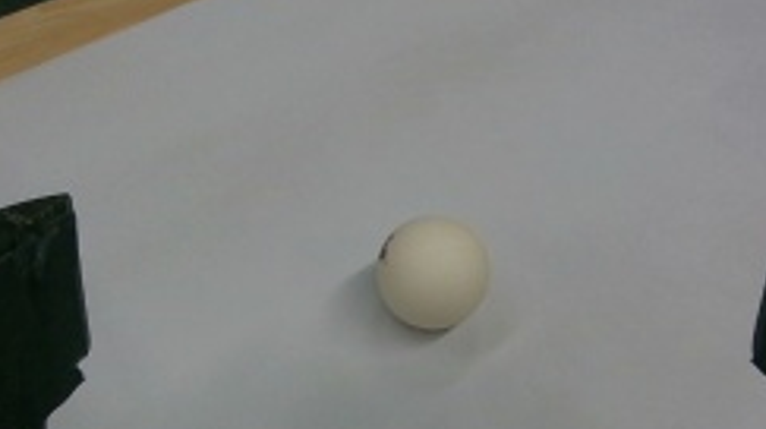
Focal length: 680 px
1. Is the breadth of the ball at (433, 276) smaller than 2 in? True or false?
True.
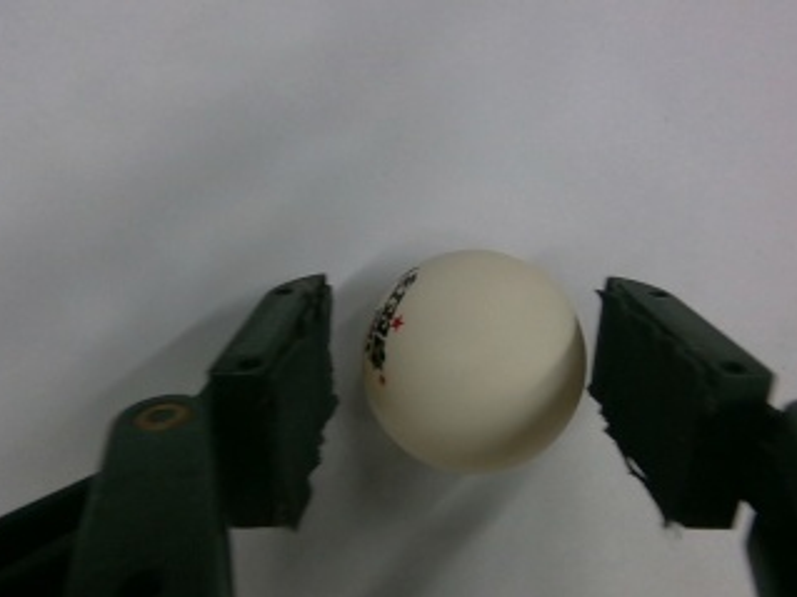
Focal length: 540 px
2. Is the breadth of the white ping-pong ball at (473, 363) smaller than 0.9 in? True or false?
False.
